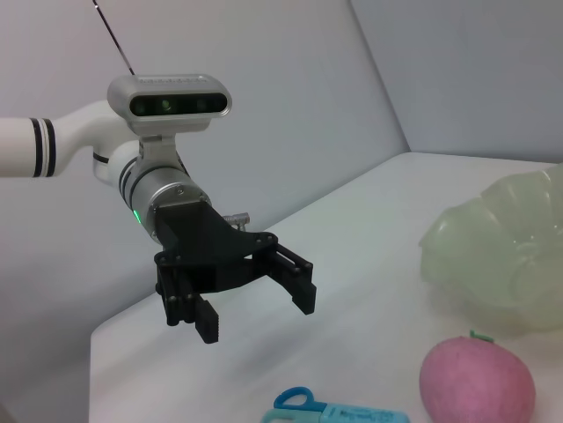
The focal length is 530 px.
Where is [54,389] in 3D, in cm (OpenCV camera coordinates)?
(-35.0, 26.5, 80.6)

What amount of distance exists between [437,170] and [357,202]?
0.409 ft

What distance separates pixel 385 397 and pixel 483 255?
0.167 m

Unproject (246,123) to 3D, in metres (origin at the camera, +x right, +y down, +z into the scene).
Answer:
(-0.065, -0.142, 0.849)

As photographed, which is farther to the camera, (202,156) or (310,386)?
(202,156)

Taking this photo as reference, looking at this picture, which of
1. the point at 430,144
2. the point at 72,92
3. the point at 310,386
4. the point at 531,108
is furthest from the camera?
the point at 430,144

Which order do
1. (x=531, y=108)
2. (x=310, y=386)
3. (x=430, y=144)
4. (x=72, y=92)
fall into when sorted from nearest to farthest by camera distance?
(x=310, y=386), (x=531, y=108), (x=72, y=92), (x=430, y=144)

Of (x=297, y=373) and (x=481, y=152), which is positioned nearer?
(x=297, y=373)

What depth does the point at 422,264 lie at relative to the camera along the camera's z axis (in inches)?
17.18

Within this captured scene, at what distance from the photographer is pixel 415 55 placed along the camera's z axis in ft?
2.546

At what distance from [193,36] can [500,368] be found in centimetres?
66.1

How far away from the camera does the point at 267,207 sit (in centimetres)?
88.6

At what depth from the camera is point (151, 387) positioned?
0.562m

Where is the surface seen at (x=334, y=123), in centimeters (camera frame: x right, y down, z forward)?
(7.9, -14.9, 89.3)

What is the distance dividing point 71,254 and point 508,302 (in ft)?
1.981

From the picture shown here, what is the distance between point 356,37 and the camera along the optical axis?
34.38 inches

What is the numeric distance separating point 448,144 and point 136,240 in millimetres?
498

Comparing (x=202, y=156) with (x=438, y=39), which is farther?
(x=202, y=156)

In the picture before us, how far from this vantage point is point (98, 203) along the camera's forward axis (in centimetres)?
79.0

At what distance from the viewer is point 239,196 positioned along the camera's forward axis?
86.8 centimetres

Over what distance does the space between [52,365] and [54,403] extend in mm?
62

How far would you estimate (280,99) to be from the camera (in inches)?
33.76

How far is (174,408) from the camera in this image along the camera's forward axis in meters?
0.508
